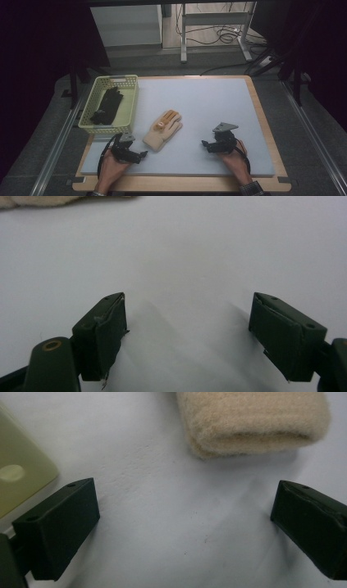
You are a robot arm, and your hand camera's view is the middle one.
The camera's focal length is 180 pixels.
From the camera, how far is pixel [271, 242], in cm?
14.0 cm.
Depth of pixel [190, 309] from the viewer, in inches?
4.4 in.
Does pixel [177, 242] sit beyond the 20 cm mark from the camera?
No.
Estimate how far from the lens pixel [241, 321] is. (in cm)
10.9 cm.
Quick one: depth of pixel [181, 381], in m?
0.093 m.
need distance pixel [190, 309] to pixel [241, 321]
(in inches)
1.3 in.
